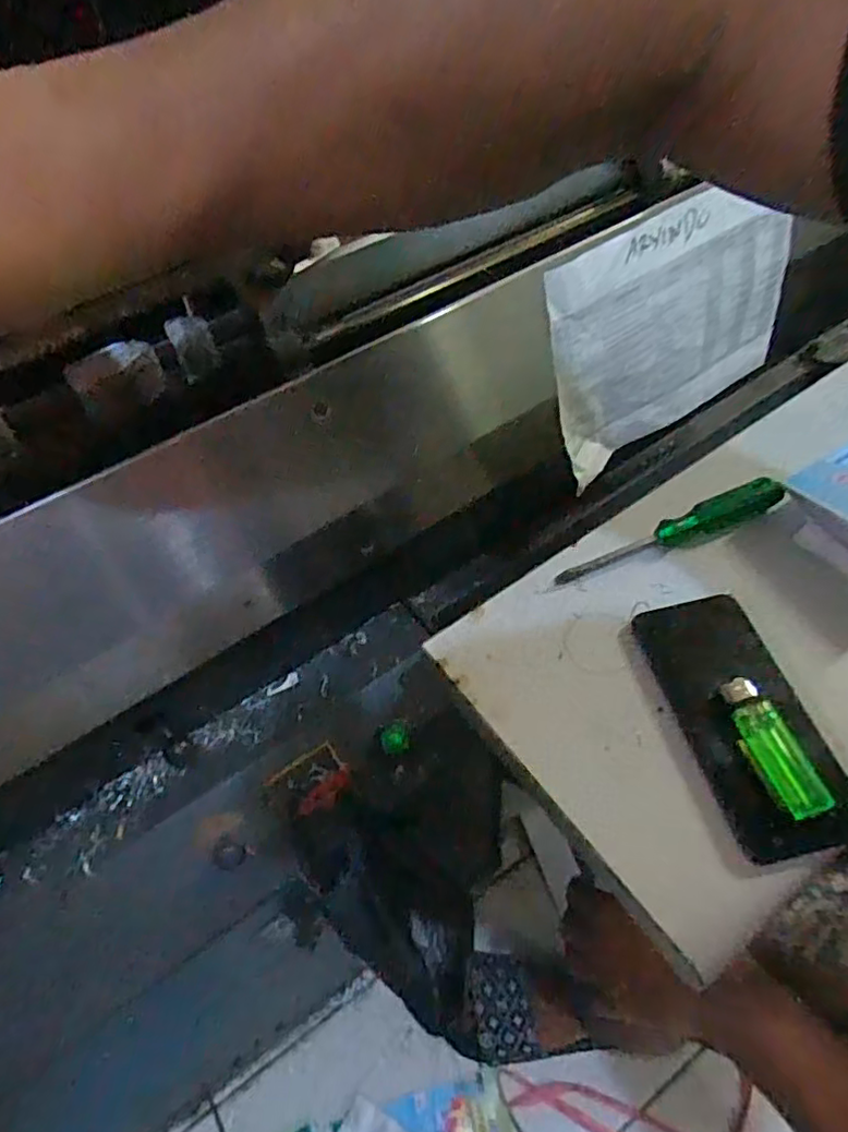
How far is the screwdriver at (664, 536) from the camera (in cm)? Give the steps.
Edges: (557, 587), (776, 481)
Real size across the view: about 17.8 cm
Size in pixels = sqrt((776 - 557)^2 + (587 - 481)^2) = 243 px
Focal length: about 660 px
Depth = focal length * real size / size in pixels = 660 * 17.8 / 243 = 48.3 cm
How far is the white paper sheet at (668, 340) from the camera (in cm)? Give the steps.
Edges: (557, 387), (792, 223)
Real size across the view: about 25.6 cm
Size in pixels = sqrt((792 - 557)^2 + (387 - 223)^2) = 287 px
Depth = focal length * real size / size in pixels = 660 * 25.6 / 287 = 58.9 cm
